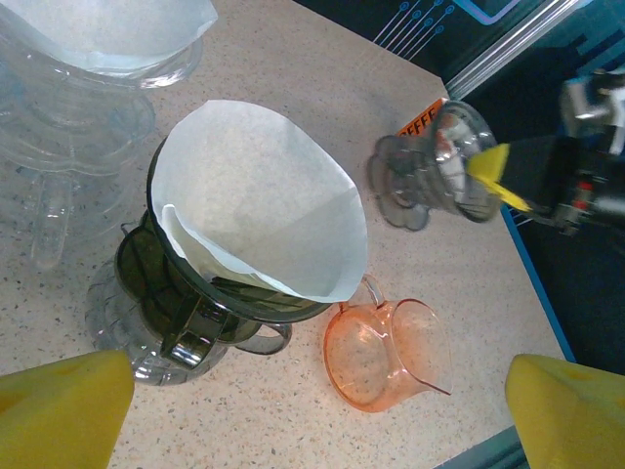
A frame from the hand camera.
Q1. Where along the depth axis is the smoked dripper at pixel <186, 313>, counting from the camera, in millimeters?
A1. Depth: 150 millimeters.

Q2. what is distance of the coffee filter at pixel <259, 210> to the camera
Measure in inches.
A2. The depth is 8.4 inches.

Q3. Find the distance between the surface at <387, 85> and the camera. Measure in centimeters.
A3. Close to 71.0 centimeters.

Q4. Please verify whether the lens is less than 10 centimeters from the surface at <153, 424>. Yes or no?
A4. no

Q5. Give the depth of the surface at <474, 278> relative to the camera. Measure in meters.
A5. Close to 0.596 meters.

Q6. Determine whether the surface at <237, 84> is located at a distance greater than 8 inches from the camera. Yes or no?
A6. yes

